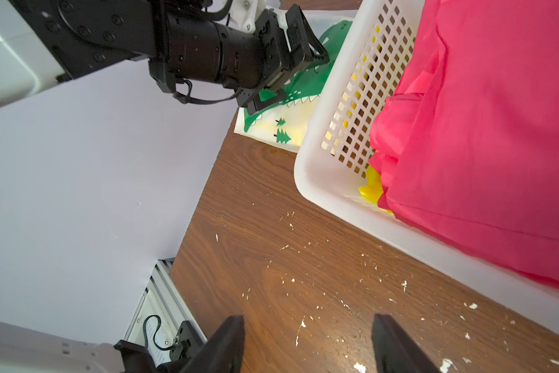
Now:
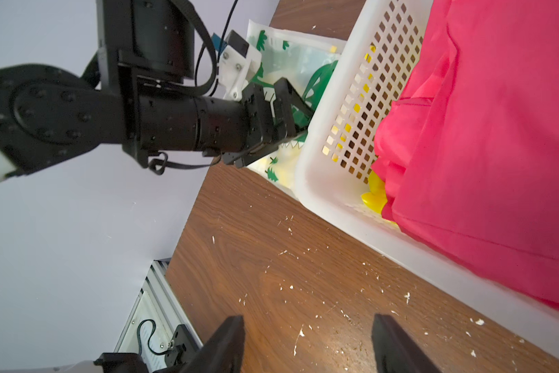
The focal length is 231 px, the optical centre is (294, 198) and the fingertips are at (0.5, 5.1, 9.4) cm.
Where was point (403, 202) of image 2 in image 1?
[397, 190]
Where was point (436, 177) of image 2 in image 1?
[426, 165]
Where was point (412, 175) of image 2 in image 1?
[404, 164]
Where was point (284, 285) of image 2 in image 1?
[286, 278]
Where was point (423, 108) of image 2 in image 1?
[414, 103]
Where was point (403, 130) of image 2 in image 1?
[397, 123]
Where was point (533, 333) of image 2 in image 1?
[524, 309]
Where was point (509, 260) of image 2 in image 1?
[493, 239]
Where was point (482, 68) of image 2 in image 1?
[468, 64]
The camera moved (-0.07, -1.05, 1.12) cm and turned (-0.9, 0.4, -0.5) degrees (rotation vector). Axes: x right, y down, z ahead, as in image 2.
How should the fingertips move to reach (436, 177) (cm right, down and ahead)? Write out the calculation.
In image 1: (426, 165)
Lens distortion: small, but non-square pixels can throw off triangulation
Depth by eye: about 15.9 cm
Right of the camera = (x - centre x) * depth / focal length = (436 - 294) * 15.9 / 231 = 9.8 cm
Down from the camera = (y - centre y) * depth / focal length = (177 - 198) * 15.9 / 231 = -1.4 cm
Offset = (right, down, depth) - fingertips = (9.8, -1.4, 15.9) - (0.5, 5.1, 9.4) = (9.3, -6.5, 6.5) cm
If I closed now, would that point be between the fingertips? no
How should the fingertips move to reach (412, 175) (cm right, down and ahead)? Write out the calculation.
In image 1: (404, 164)
Lens distortion: small, but non-square pixels can throw off triangulation
Depth by eye: about 16.8 cm
Right of the camera = (x - centre x) * depth / focal length = (412 - 294) * 16.8 / 231 = 8.6 cm
Down from the camera = (y - centre y) * depth / focal length = (175 - 198) * 16.8 / 231 = -1.7 cm
Offset = (right, down, depth) - fingertips = (8.6, -1.7, 16.8) - (0.5, 5.1, 9.4) = (8.1, -6.8, 7.4) cm
If I closed now, would that point be between the fingertips? no
